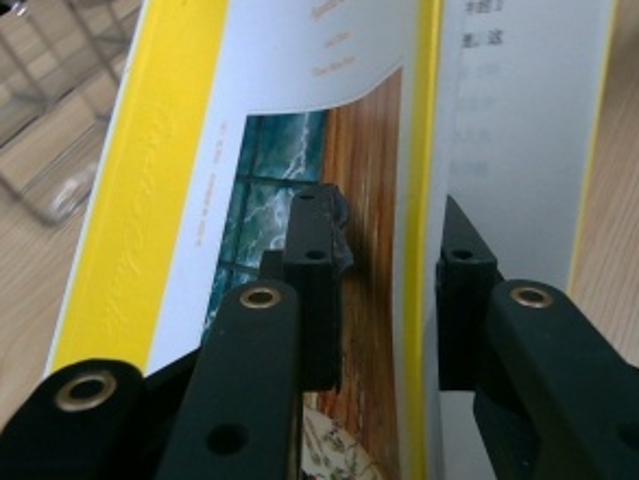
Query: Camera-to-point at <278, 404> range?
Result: Along the camera's viewing axis, the point at <278, 404> is 5.6 cm out.
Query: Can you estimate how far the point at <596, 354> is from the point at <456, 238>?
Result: Measured in 3D, the distance from the point at <456, 238> to the point at <596, 354> is 3.3 cm.
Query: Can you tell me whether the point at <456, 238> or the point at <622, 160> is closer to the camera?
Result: Of the point at <456, 238> and the point at <622, 160>, the shallower in depth is the point at <456, 238>.
